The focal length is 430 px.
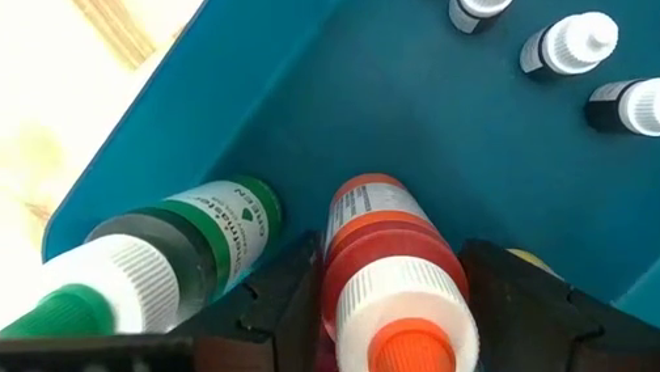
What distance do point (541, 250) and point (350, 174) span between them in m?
0.084

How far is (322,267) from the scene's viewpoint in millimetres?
95

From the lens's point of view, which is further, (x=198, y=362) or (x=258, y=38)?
(x=258, y=38)

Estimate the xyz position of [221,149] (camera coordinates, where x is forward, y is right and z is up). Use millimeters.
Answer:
(180, -45, 15)

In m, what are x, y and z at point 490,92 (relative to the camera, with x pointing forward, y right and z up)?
(0.162, 0.063, 0.037)

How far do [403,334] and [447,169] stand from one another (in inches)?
4.38

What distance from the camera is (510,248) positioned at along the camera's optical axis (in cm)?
17.0

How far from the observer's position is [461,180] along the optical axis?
6.64 inches

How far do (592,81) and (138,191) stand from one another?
17.0cm

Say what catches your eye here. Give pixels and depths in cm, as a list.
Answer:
- green-topped bottle (178, 258): 10.5 cm
- orange-tipped bottle (386, 270): 7.7 cm

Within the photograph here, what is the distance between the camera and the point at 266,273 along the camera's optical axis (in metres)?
0.080

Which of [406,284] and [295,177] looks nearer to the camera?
[406,284]

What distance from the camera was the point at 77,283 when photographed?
8.9 cm

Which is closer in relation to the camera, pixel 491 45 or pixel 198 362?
pixel 198 362

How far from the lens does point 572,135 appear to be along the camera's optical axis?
15.9cm

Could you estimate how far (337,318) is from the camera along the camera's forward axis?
0.082 meters

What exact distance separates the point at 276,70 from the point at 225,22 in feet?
0.172

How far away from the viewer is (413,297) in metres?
0.071
